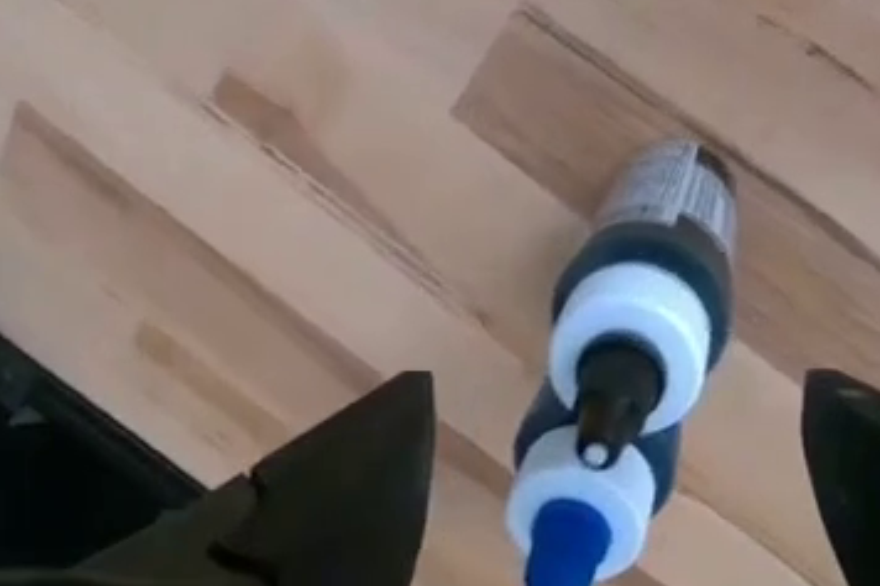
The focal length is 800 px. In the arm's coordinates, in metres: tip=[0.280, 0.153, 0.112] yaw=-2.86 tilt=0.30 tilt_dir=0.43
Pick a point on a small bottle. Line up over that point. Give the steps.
Small bottle: at (641, 335)
Going straight down, the gripper lands at: (656, 314)
Error right in the picture: about -0.002 m
Error up in the picture: about -0.004 m
Picture right, in the arm's axes = (cos(yaw), sin(yaw)) = (cos(-2.86), sin(-2.86)) = (-0.961, -0.278)
Picture up, in the arm's axes = (-sin(yaw), cos(yaw)) = (0.278, -0.961)
Move = error right * picture right + error up * picture up = -0.002 * (-0.961, -0.278) + (-0.004) * (0.278, -0.961) = (0.001, 0.004) m
Goal = tip + move = (0.280, 0.153) + (0.001, 0.004) = (0.281, 0.157) m
Length of the move = sqrt(0.001^2 + 0.004^2) = 0.004 m
Lined up before the move (within 0.02 m)? 0.004 < 0.02, so yes
